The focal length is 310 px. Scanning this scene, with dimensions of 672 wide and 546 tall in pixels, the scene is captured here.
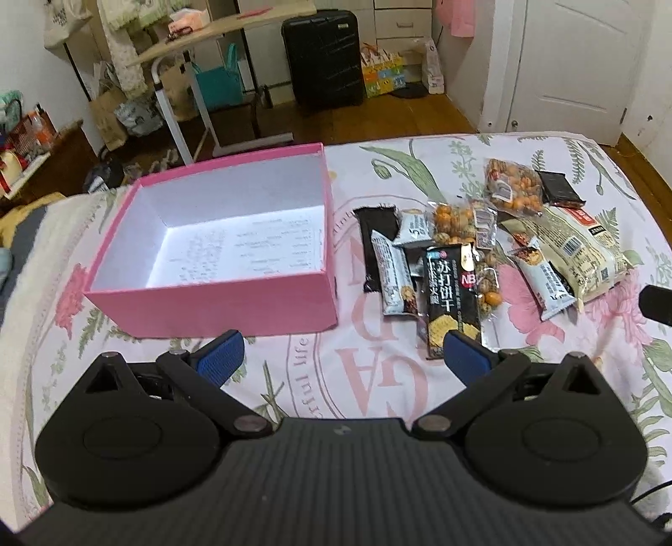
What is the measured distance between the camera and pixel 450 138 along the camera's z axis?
554 millimetres

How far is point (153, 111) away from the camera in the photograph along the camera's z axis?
1.283m

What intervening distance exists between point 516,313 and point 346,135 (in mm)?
1238

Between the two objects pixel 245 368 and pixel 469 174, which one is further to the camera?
pixel 469 174

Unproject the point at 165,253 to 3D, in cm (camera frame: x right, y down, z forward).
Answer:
(-27.1, -1.1, 43.5)

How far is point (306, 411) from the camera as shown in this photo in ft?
0.933

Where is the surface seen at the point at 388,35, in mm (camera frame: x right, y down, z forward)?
(270, -1254, 1408)

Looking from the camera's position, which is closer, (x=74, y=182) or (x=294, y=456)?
(x=294, y=456)

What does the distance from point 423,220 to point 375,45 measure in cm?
158.4

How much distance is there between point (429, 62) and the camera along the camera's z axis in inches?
56.81

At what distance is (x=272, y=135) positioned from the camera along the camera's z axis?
4.673ft

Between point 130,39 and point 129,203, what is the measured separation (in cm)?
114.1

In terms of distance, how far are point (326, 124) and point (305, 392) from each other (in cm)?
139.4

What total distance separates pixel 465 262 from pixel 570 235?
163 mm

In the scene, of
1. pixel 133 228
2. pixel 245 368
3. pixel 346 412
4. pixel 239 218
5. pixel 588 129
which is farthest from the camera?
pixel 588 129

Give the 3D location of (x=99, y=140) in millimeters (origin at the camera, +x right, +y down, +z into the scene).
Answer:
(-1398, -694, 1329)

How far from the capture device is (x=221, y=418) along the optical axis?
2.44 inches

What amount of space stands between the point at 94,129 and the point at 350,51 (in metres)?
1.479

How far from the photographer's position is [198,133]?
1.254 meters

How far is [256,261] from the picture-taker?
408mm

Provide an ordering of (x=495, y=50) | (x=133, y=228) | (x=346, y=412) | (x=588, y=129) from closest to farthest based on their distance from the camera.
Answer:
(x=346, y=412)
(x=133, y=228)
(x=495, y=50)
(x=588, y=129)

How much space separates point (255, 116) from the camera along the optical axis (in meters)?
1.325

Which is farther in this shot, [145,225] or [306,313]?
[145,225]
